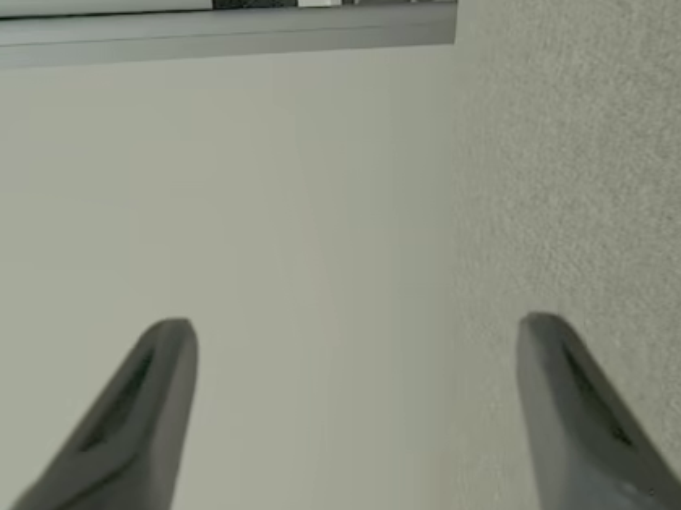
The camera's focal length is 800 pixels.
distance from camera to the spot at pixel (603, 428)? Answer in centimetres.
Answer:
8.4 cm
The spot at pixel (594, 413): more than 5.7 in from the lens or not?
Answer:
No
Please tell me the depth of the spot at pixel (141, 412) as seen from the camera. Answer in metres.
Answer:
0.086 m
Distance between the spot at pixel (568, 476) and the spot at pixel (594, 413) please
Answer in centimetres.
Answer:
0.8 cm
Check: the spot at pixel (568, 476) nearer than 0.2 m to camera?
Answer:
Yes
